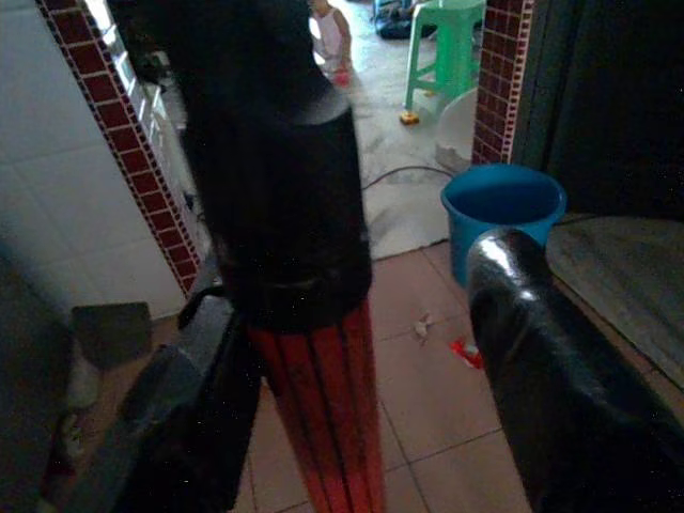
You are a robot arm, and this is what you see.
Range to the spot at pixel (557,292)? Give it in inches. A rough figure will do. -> 3 in
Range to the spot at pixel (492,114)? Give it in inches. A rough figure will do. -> 47 in
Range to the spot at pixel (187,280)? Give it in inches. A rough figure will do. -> 42 in
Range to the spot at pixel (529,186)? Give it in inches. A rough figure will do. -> 42 in
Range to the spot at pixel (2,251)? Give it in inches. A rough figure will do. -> 35 in
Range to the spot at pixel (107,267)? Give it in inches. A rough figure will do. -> 39 in
